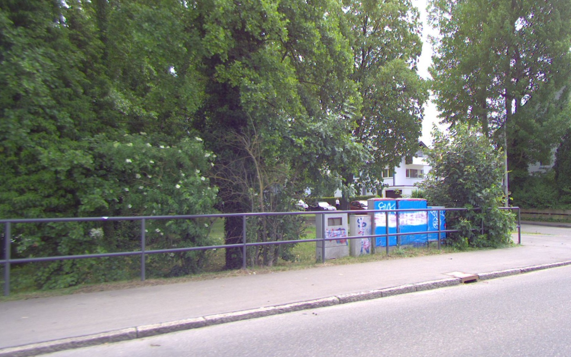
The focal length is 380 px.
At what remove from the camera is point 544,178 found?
27068mm

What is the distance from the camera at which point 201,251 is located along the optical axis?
336 inches

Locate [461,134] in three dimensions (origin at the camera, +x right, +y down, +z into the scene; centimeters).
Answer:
(561, -135, 1178)

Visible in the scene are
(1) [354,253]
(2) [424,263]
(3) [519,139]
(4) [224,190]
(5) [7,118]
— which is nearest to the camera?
(5) [7,118]

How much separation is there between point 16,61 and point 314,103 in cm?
608

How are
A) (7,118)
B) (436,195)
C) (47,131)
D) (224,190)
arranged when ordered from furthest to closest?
(436,195)
(224,190)
(47,131)
(7,118)

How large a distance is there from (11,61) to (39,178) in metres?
1.91

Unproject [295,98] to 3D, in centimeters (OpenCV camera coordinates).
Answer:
(26, -186, 933)

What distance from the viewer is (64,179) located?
7319 millimetres

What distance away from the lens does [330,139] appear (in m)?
9.65

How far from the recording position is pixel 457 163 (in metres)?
11.6

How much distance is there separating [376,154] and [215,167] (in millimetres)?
20285

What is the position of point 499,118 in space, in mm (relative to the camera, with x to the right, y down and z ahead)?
(16297, -4418, 27963)

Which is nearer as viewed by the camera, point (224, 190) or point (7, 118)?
point (7, 118)

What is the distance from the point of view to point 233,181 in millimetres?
9738

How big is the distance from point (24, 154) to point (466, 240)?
10.9 metres

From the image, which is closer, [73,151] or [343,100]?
[73,151]

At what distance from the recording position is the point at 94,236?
27.7ft

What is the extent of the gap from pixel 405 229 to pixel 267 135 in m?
4.43

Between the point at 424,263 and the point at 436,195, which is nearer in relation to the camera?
the point at 424,263

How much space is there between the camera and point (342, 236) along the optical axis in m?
9.58

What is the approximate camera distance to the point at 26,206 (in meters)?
7.04

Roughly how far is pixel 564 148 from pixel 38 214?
2866cm
